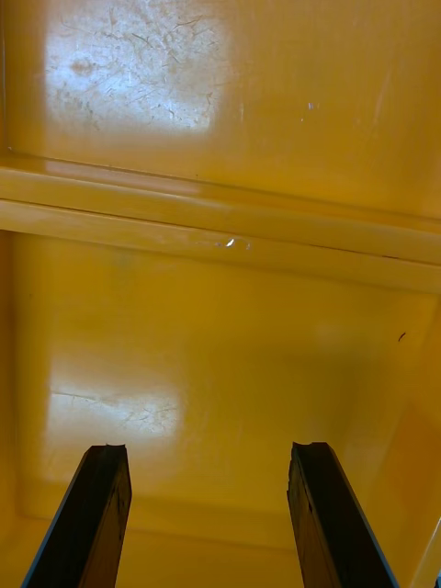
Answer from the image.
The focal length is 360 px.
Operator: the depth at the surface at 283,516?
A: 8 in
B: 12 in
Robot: B: 12 in
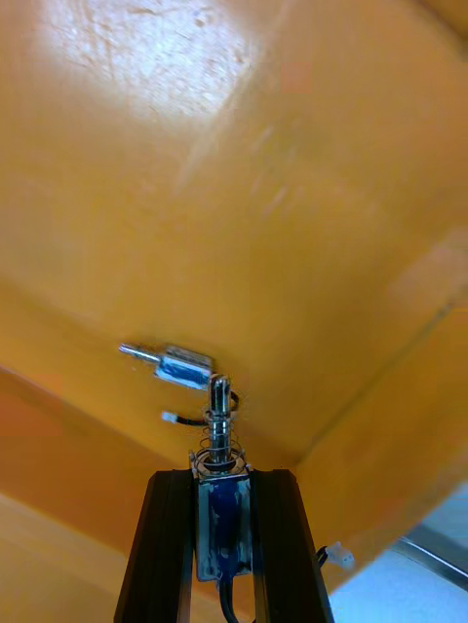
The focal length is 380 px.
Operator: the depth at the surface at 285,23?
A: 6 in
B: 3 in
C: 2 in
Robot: A: 6 in
